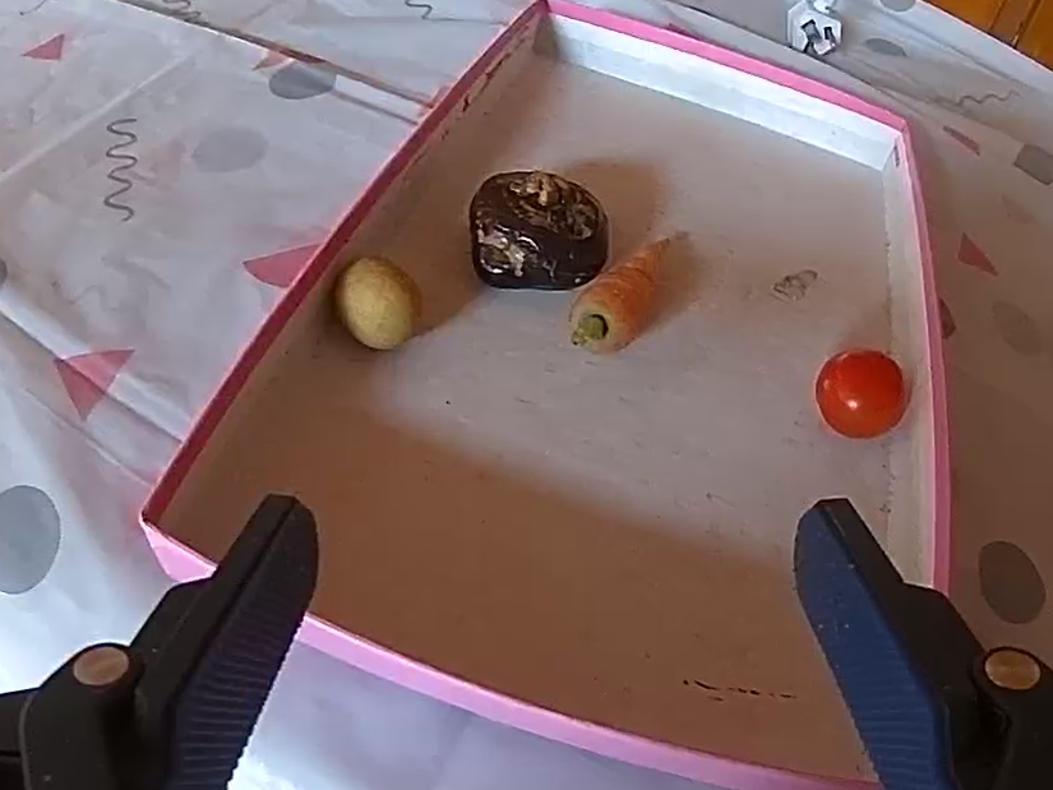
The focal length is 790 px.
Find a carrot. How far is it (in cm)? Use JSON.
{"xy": [622, 295], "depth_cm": 23.4}
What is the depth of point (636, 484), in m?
0.213
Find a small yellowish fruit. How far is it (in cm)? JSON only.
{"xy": [379, 304], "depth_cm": 21.4}
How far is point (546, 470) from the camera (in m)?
0.211
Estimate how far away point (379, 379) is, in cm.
22.1
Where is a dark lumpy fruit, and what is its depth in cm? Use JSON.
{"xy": [536, 231], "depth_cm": 24.3}
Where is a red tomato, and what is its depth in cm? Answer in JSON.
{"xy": [862, 391], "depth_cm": 22.3}
